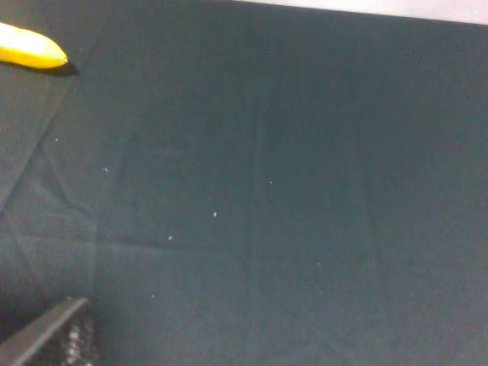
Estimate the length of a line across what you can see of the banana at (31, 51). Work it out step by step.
True size ~ 3.6 cm
Opposite edges: (28, 66), (36, 32)
Size in pixels = sqrt((36 - 28)**2 + (66 - 32)**2) = 35 px
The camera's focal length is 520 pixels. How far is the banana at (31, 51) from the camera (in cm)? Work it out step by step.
Depth = focal length * true size / size in pixels = 520 * 3.6 / 35 = 53.5 cm
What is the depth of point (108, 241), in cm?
41.9
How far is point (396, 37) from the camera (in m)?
0.63
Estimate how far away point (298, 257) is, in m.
0.42
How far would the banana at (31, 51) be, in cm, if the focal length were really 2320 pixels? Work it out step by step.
Depth = focal length * true size / size in pixels = 2320 * 3.6 / 35 = 238.6 cm
